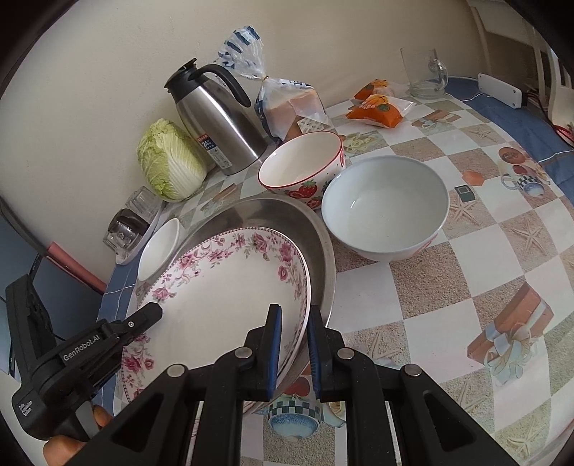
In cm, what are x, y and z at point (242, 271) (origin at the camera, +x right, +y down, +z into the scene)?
(-4.2, 1.7, 19.0)

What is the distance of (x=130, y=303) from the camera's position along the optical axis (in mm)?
394

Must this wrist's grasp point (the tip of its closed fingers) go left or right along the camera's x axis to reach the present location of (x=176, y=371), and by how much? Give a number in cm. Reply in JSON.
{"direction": "left", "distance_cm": 4.3}

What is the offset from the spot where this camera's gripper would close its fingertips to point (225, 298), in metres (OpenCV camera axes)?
(-0.059, 0.004, 0.057)

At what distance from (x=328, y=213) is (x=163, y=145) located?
0.417 m

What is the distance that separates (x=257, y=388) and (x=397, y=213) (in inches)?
7.75

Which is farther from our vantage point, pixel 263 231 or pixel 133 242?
pixel 133 242

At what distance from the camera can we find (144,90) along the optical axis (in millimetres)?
368

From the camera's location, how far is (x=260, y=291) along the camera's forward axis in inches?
6.71

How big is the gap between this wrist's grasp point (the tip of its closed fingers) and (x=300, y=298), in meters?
0.011

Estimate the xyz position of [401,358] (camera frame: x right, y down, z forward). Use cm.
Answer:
(8.8, 8.4, 14.4)

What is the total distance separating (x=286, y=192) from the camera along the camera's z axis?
0.237m

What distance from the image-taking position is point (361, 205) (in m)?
0.212

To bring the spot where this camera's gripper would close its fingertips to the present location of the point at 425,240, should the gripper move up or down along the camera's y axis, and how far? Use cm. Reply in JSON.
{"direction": "up", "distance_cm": 4.5}

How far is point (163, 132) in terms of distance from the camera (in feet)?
1.217

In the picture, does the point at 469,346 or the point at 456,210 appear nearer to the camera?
the point at 469,346

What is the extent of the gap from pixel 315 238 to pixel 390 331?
10.0 cm

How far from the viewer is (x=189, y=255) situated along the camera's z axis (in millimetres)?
208

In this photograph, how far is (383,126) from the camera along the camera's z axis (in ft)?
0.991

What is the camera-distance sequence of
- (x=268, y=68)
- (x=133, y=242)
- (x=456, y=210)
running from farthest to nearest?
1. (x=133, y=242)
2. (x=268, y=68)
3. (x=456, y=210)

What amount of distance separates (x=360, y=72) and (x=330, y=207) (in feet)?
1.487

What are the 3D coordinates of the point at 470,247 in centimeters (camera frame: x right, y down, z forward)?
(17.0, -0.5, 15.8)

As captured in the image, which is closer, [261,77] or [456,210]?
[456,210]

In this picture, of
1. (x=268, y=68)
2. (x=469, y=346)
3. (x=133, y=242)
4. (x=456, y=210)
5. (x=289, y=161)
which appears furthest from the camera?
(x=133, y=242)

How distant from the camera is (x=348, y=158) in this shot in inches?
12.02

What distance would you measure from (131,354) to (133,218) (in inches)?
19.07

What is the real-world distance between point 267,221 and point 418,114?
34.1 centimetres
